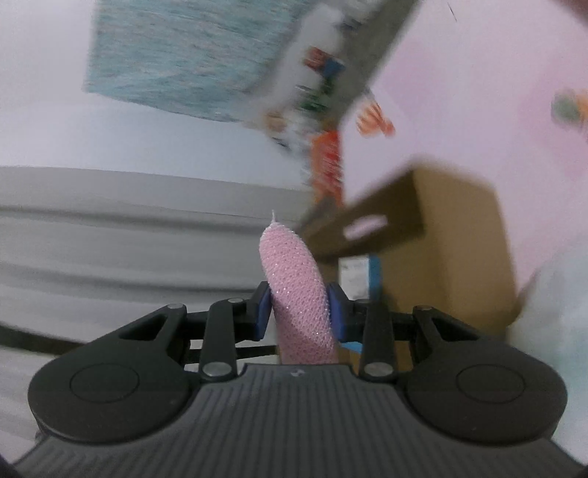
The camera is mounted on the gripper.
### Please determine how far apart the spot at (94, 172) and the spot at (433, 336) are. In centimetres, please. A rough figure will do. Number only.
195

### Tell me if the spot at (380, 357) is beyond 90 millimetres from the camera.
Nope

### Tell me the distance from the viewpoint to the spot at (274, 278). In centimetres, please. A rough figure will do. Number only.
13

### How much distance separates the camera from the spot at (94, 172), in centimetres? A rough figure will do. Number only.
139

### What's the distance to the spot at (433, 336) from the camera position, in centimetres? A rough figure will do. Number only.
7

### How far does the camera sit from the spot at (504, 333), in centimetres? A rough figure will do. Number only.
18

